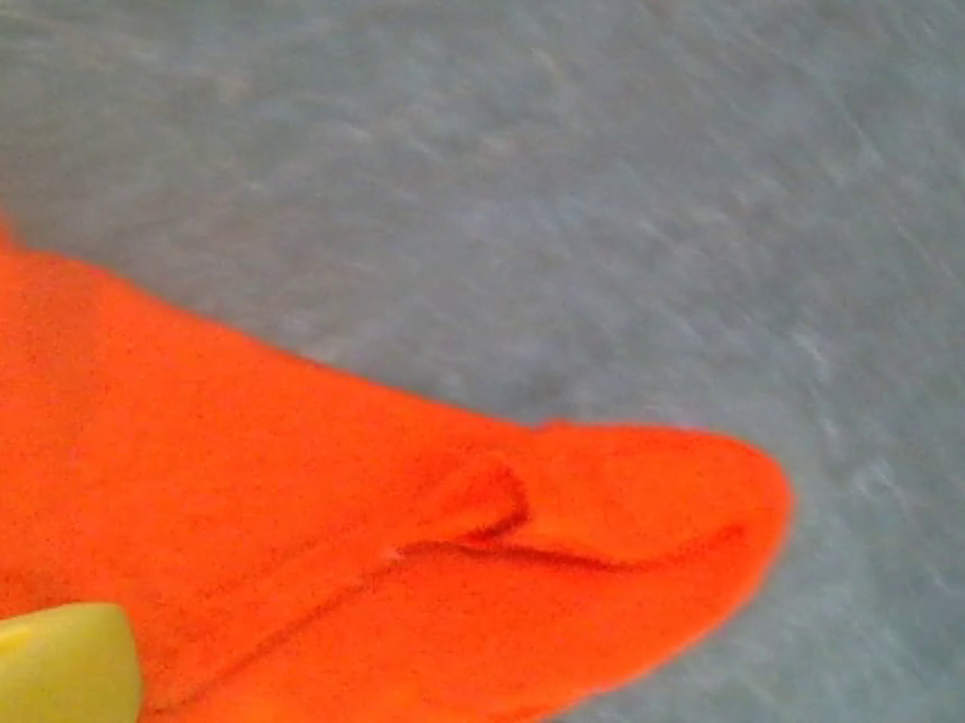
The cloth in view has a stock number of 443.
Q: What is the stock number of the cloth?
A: The cloth's stock number is 443.
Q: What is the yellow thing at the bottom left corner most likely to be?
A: A gripper finger
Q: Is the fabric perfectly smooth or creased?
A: Creased
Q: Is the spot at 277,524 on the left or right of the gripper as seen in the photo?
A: Left!
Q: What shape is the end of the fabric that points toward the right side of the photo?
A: It is rounded, like a blunt tongue.
